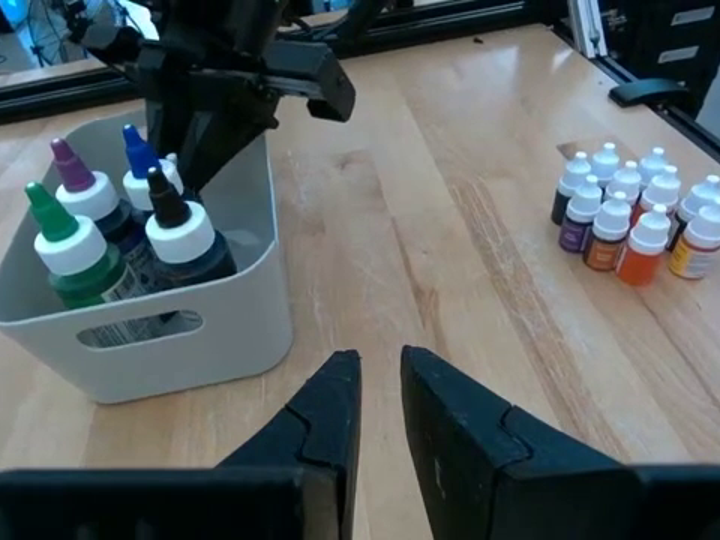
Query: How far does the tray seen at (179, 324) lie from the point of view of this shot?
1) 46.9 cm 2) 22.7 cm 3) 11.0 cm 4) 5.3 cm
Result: 2
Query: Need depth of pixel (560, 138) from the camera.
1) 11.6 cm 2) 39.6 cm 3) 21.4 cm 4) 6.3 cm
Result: 2
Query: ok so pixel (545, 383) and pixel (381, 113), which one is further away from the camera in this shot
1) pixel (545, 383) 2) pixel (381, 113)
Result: 2
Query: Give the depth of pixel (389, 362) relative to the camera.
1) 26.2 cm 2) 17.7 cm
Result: 1
